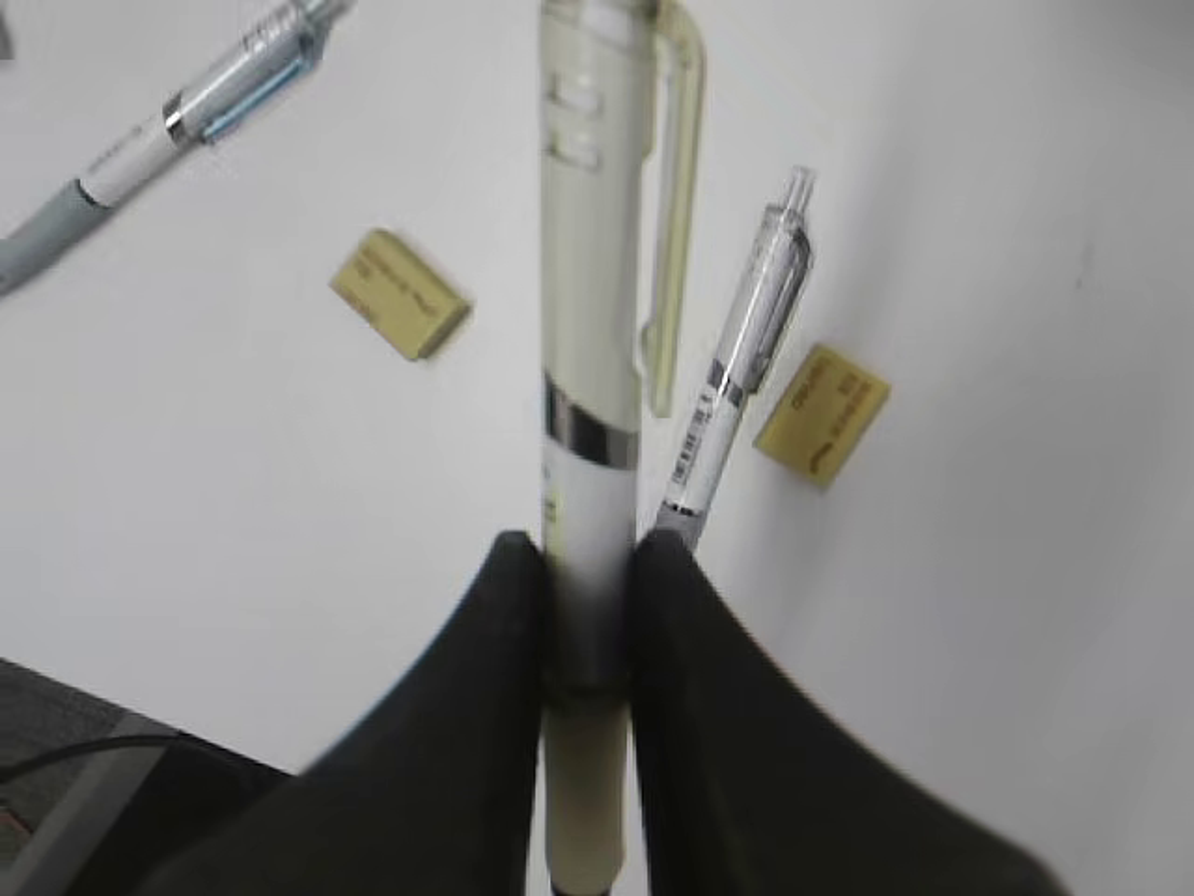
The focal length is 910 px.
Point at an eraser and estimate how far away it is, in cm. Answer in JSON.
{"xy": [392, 288], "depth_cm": 24.9}
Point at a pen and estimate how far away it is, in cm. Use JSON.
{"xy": [780, 256], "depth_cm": 23.4}
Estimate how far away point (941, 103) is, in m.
0.231
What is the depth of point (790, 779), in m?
0.068
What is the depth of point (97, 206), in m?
0.262
